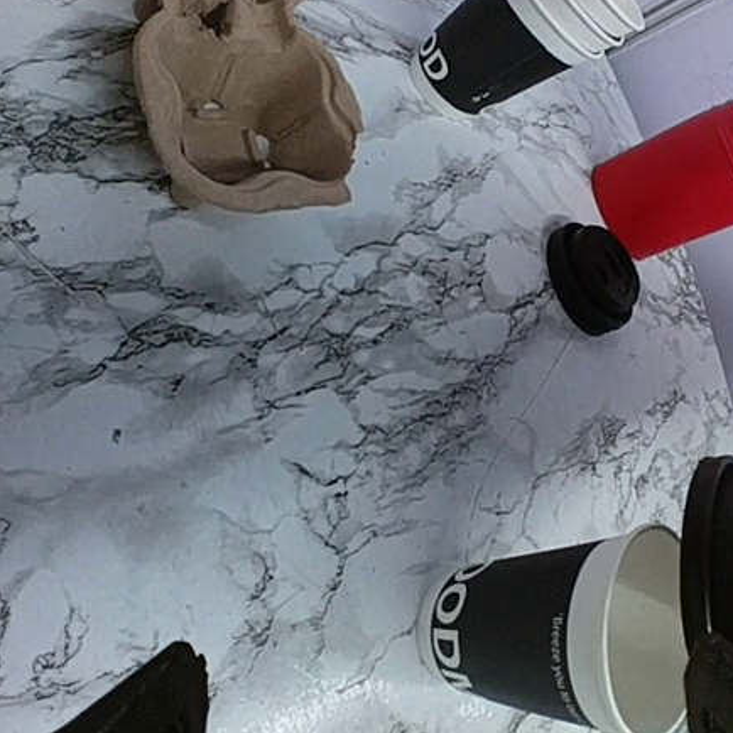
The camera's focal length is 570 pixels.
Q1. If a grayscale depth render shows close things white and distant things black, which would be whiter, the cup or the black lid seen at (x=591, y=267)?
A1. the cup

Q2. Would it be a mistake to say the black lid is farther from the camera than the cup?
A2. no

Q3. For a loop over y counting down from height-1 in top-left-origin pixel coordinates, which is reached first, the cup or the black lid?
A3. the cup

